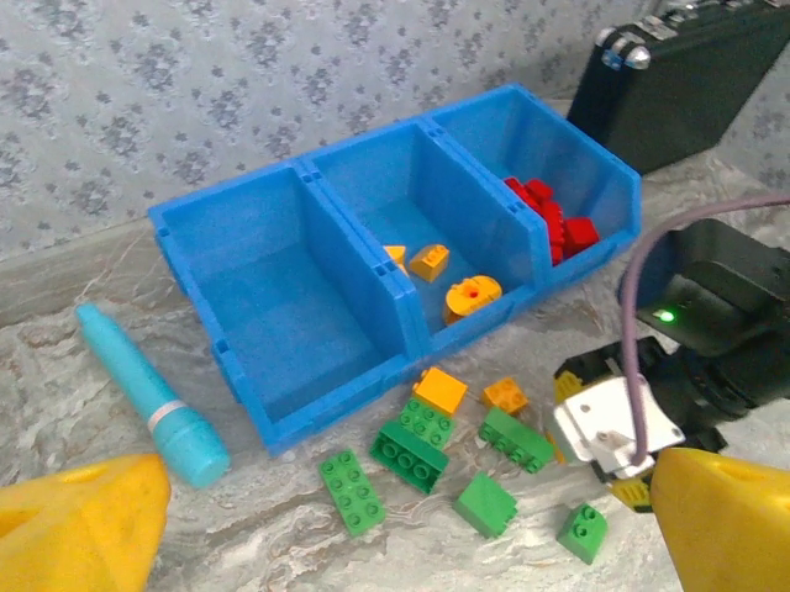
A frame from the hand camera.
If the arm is centered on the orange-yellow brick at (503, 395) and needs to be centered on the teal tube, does it move left or right in the camera view? left
If a divider were set up midway between the teal tube and the orange lego at (440, 391), which compartment would the orange lego at (440, 391) end up in, from the camera's view: right or left? right
In the camera's view, shifting the gripper which way, right or left, would narrow the sideways gap to the orange-yellow brick at (503, 395)? right
